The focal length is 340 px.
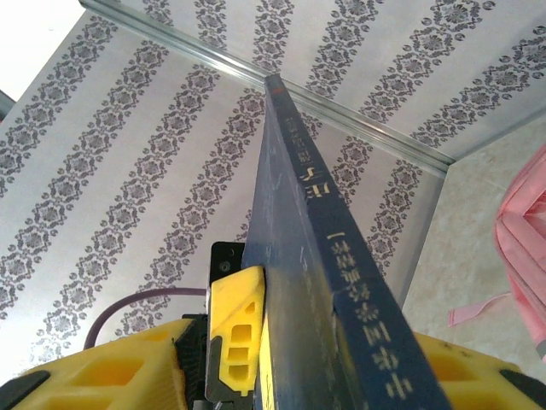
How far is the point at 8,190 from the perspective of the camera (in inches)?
27.37

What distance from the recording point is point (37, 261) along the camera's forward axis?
676 mm

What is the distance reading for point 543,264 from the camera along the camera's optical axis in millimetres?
253

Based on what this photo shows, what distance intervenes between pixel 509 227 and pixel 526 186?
0.130 feet

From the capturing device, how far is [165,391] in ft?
0.22

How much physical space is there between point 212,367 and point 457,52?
0.58m

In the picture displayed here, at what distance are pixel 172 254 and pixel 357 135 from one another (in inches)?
19.82

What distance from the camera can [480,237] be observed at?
538mm

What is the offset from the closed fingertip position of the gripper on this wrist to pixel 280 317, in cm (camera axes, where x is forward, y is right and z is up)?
(2.5, 0.2, -0.3)

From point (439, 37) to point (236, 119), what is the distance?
44.0cm

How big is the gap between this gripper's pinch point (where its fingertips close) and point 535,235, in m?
0.28

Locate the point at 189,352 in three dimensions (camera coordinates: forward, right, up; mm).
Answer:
(86, -22, -37)

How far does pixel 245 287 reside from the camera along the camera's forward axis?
16.6 centimetres

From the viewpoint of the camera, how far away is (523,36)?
1.510 feet

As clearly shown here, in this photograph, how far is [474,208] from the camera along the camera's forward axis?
1.927 ft

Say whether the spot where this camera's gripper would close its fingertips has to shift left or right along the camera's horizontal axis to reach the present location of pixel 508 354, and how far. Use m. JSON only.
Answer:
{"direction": "right", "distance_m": 0.277}

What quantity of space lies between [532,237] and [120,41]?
88.0 centimetres

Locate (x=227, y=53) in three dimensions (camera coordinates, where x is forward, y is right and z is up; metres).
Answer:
(0.781, -0.107, 0.363)

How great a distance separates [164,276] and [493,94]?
70.2cm

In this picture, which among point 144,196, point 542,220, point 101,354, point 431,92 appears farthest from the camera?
point 144,196

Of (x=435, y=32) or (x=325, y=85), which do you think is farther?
(x=325, y=85)

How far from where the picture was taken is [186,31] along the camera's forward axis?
2.525 feet

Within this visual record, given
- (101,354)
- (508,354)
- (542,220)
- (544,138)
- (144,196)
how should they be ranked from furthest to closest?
(144,196) → (544,138) → (508,354) → (542,220) → (101,354)

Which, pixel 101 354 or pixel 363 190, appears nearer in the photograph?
pixel 101 354

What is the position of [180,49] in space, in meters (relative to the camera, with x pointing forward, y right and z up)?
(0.794, -0.221, 0.380)

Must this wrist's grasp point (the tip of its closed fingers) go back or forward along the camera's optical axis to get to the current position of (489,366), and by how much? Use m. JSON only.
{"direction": "back", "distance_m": 0.029}
